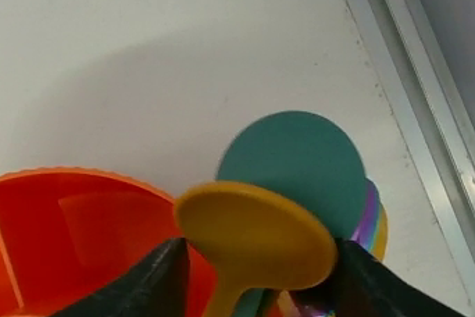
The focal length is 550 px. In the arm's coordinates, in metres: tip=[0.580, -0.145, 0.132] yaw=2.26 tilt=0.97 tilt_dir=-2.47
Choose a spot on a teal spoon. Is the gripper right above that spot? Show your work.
Teal spoon: pixel (297, 156)
Spot straight below the gripper: (257, 250)
Error right in the picture ≈ 0.009 m
Error up in the picture ≈ 0.024 m
Picture right, in the arm's axes = (cos(yaw), sin(yaw)) = (cos(2.26), sin(2.26)) = (-0.636, 0.772)
Picture up, in the arm's axes = (-sin(yaw), cos(yaw)) = (-0.772, -0.636)
Move = error right × picture right + error up × picture up = 0.009 × (-0.636, 0.772) + 0.024 × (-0.772, -0.636) = (-0.024, -0.008) m
Target = tip + move = (0.580, -0.145) + (-0.024, -0.008) = (0.556, -0.153) m
Length of the move = √((-0.024)² + (-0.008)²) = 0.025 m
Lined up (within 0.02 m)? 0.025 ≥ 0.02, so no
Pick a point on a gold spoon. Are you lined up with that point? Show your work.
Gold spoon: pixel (235, 225)
Spot straight below the gripper: (257, 250)
Error right in the picture ≈ -0.006 m
Error up in the picture ≈ 0.006 m
Picture right, in the arm's axes = (cos(yaw), sin(yaw)) = (cos(2.26), sin(2.26)) = (-0.636, 0.772)
Picture up, in the arm's axes = (-sin(yaw), cos(yaw)) = (-0.772, -0.636)
Move = error right × picture right + error up × picture up = -0.006 × (-0.636, 0.772) + 0.006 × (-0.772, -0.636) = (-0.001, -0.008) m
Target = tip + move = (0.580, -0.145) + (-0.001, -0.008) = (0.579, -0.153) m
Length of the move = √((-0.001)² + (-0.008)²) = 0.008 m
Lined up (within 0.02 m)? 0.008 < 0.02, so yes
